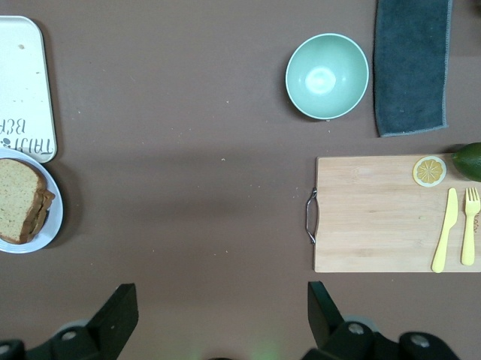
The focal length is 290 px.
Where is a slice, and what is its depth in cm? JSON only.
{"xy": [25, 198], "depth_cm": 53.3}
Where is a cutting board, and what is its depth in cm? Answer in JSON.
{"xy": [379, 220], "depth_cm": 56.5}
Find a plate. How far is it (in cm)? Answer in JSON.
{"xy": [52, 224], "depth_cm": 58.2}
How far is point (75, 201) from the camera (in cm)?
60.2
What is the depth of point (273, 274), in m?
0.612
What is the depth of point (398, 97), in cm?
51.7
